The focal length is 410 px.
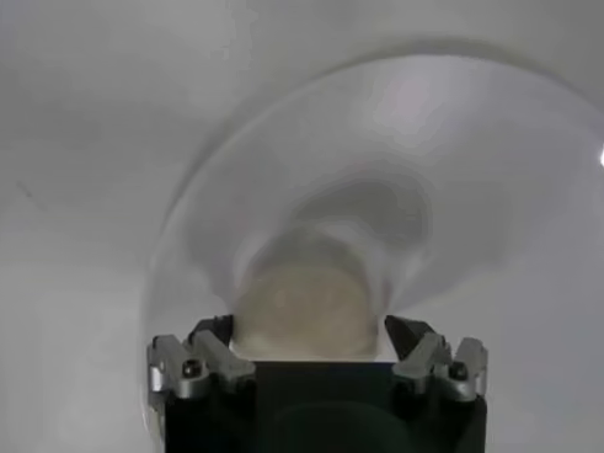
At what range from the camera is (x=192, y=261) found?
0.224 m

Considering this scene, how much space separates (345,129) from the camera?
0.227 m

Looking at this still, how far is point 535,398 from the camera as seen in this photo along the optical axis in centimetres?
24.5

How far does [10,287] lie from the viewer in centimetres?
23.8

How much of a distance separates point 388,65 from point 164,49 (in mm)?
130

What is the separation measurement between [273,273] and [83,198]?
0.400 feet

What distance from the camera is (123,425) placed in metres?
0.242

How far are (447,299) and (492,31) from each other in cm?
16.1

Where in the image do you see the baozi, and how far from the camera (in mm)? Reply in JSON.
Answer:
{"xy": [306, 308], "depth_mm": 245}

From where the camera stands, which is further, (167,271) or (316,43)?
(316,43)

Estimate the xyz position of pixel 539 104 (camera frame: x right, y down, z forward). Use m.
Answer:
(0.129, -0.066, 0.223)

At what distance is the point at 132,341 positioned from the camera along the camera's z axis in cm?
24.1

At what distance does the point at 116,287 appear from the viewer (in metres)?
0.240

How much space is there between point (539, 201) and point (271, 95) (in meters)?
0.168

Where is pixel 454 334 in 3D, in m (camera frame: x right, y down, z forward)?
(0.090, 0.064, 0.243)

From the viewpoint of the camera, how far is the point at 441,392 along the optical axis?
0.500 ft
